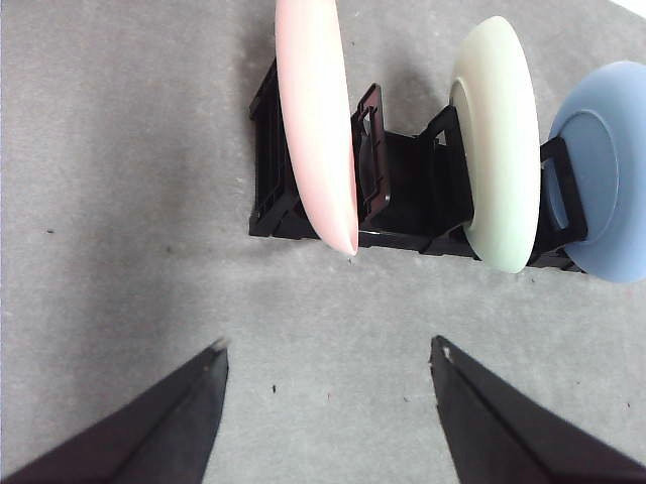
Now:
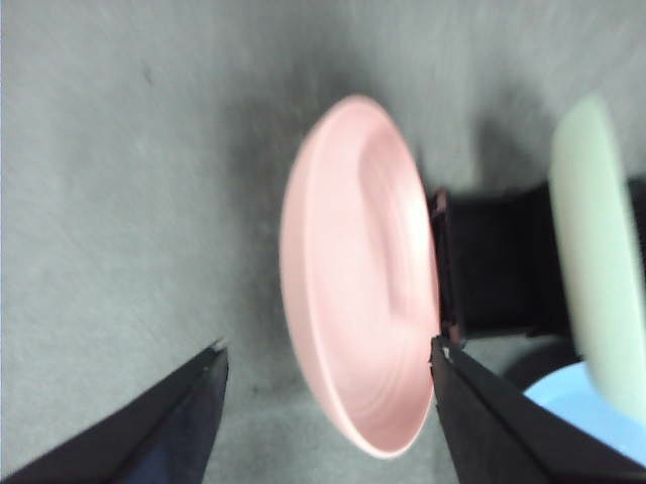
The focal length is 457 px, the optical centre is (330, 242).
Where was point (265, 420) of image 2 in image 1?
[176, 282]
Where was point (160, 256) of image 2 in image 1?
[86, 103]
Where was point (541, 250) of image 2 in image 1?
[434, 178]
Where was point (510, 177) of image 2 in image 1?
[408, 132]
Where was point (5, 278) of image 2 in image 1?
out of view
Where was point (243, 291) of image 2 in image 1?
[170, 157]
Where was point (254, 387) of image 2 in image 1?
[168, 247]
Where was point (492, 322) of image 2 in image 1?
[394, 231]
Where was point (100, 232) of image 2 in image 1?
[23, 64]
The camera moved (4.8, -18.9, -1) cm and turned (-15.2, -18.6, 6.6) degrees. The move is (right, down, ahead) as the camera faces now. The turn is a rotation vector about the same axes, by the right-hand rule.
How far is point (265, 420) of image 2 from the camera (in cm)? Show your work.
Same point in image 1: (176, 282)
Lens distortion: small
With the camera's turn undone = (176, 282) rotated by (15.2, 18.6, -6.6) degrees = (328, 168)
Disparity in y = 168 - 420 = -252 px
Pixels from centre = 168 - 242 = -74 px
Depth = (focal length × move down - pixels from centre × move ahead) / disparity = (457 × (-18.9) - (-74) × (-1)) / (-252) = (-8637.3 - 74) / (-252) = -8711.3 / (-252) = 34.6 cm
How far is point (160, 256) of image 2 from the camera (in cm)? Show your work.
Same point in image 1: (86, 103)
Lens distortion: small
With the camera's turn undone = (86, 103) rotated by (15.2, 18.6, -6.6) degrees = (218, 4)
Disparity in y = 4 - 256 = -252 px
Pixels from centre = 4 - 242 = -238 px
Depth = (focal length × move down - pixels from centre × move ahead) / disparity = (457 × (-18.9) - (-238) × (-1)) / (-252) = (-8637.3 - 238) / (-252) = -8875.3 / (-252) = 35.2 cm
